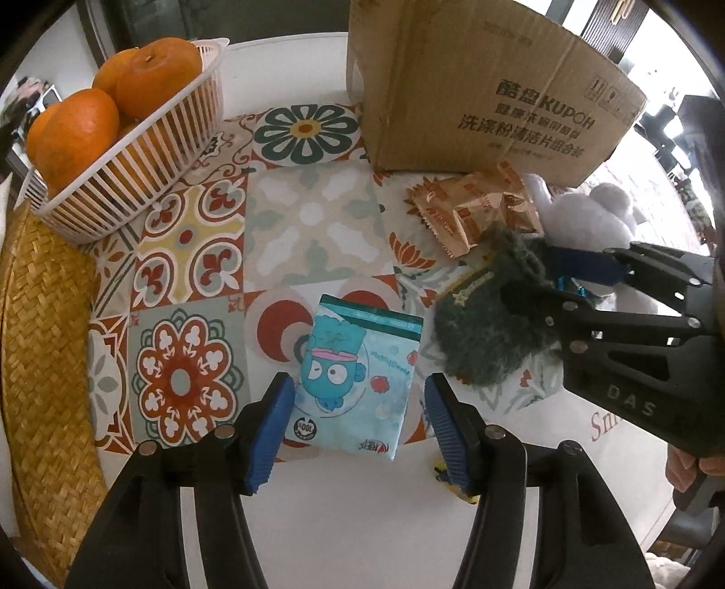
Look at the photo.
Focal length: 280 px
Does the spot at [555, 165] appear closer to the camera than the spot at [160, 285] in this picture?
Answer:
No
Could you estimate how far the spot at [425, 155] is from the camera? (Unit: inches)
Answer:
6.7 inches
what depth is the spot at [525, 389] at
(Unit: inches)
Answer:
6.0 inches
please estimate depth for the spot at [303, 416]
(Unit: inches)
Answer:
4.6 inches
